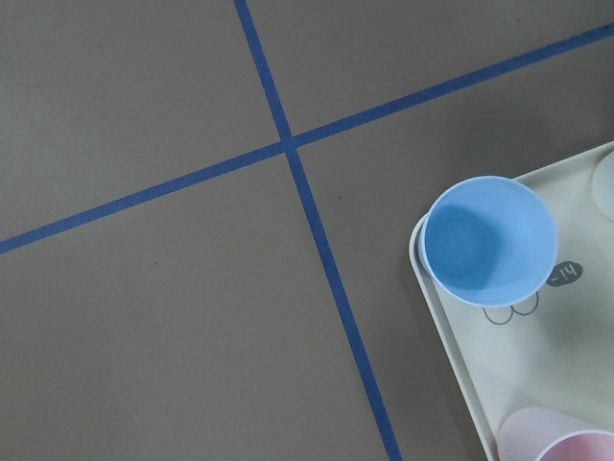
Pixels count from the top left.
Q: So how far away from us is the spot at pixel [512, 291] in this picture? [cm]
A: 28.3 cm
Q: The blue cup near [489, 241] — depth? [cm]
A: 33.0 cm
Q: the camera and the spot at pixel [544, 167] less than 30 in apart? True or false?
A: True
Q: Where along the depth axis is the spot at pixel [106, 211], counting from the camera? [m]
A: 0.370 m
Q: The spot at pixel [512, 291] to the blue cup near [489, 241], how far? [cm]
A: 5.6 cm
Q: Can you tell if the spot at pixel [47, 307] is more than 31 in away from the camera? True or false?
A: False
